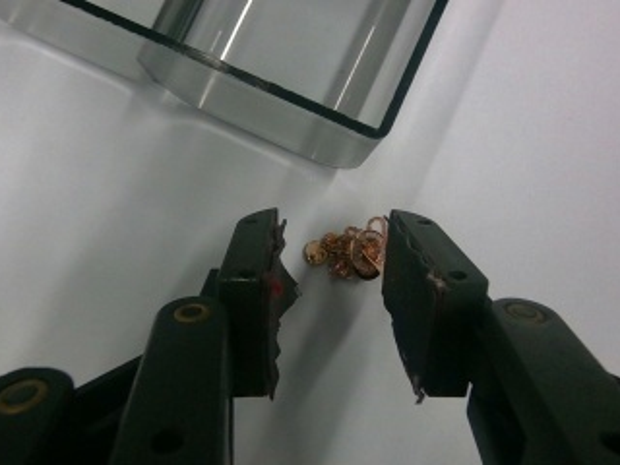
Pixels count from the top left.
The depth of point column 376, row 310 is 13 cm.
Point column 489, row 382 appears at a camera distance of 7 cm.
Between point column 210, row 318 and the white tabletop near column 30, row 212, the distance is 9 cm.
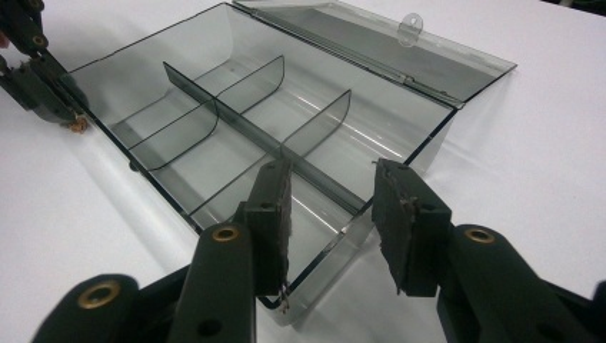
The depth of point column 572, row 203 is 16 cm.
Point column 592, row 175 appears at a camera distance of 17 cm.
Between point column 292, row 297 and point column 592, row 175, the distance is 19 cm.
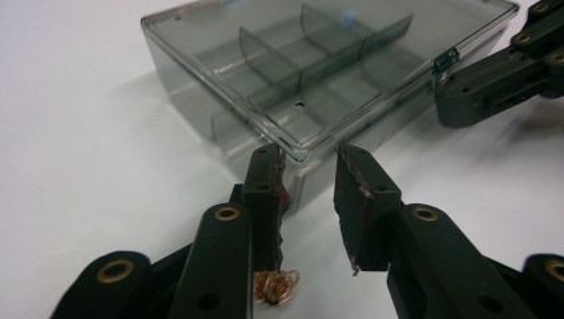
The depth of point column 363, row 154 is 9 cm.
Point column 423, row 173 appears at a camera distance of 16 cm.
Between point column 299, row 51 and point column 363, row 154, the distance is 15 cm.
